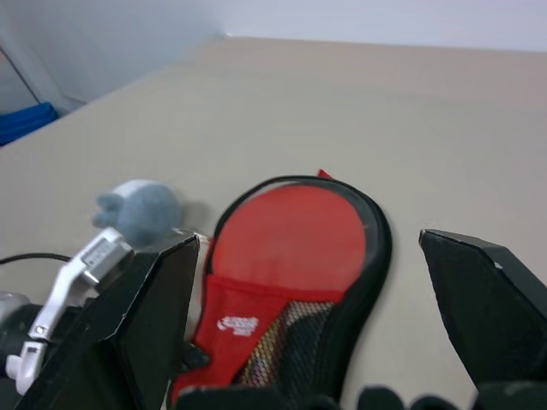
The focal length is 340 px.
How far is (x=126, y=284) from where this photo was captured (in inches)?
2.65

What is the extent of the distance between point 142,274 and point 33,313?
0.235m

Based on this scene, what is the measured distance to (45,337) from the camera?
22.0 centimetres

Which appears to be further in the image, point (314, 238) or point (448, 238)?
point (314, 238)

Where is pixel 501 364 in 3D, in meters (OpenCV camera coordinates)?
(0.047, 0.033, 0.069)

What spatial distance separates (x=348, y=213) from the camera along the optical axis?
1.109ft

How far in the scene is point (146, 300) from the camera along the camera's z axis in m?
0.066

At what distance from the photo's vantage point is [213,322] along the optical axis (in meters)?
0.280

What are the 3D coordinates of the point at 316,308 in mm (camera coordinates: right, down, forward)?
(34, 82, 270)

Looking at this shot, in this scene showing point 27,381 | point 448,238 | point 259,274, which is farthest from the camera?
point 259,274

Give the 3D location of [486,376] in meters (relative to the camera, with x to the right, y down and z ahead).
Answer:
(0.047, 0.037, 0.074)

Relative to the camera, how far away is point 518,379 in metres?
0.065

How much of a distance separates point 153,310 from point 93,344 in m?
0.015

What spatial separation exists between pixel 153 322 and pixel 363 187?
0.328 meters

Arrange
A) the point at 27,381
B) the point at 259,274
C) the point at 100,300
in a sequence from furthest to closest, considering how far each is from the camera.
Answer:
the point at 259,274 > the point at 27,381 > the point at 100,300

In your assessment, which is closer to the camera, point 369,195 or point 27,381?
point 27,381

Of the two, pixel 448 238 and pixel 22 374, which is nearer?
pixel 448 238

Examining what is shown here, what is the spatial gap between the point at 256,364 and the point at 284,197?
0.578ft

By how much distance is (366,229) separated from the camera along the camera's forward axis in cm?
32.0

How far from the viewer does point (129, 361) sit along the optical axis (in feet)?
0.197

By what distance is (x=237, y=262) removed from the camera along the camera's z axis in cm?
31.9

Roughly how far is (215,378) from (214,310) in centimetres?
5.6
